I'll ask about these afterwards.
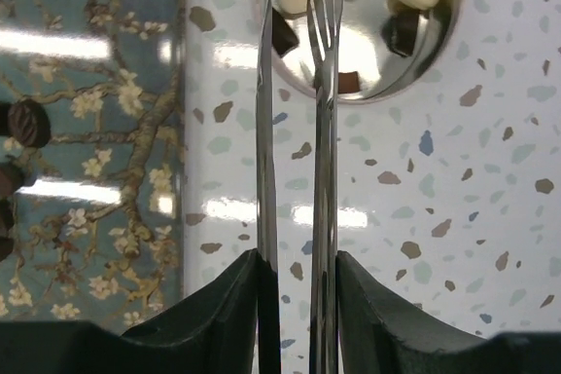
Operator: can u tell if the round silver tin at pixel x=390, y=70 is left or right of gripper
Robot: Right
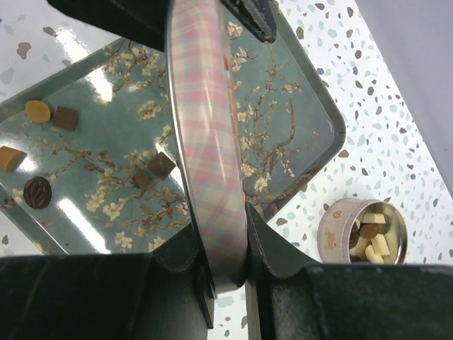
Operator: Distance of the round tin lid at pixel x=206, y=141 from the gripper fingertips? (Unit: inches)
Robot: 3.3 inches
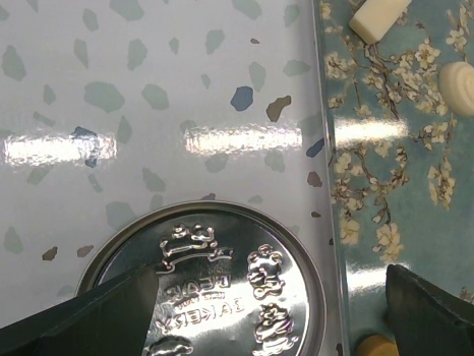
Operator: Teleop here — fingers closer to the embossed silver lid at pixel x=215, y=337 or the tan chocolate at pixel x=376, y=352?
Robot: The embossed silver lid
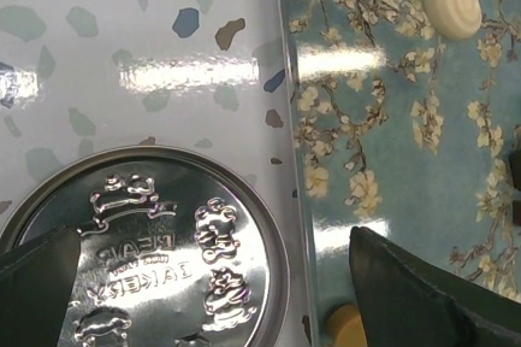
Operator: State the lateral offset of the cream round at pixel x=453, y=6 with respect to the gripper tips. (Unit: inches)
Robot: Right: 4.8 inches
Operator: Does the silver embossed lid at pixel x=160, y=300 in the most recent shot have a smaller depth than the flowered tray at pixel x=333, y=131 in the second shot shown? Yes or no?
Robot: Yes
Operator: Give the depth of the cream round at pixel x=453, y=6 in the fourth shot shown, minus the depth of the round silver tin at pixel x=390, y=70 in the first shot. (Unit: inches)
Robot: -2.5 inches
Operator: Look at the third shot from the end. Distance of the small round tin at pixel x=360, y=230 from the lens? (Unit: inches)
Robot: 19.1 inches
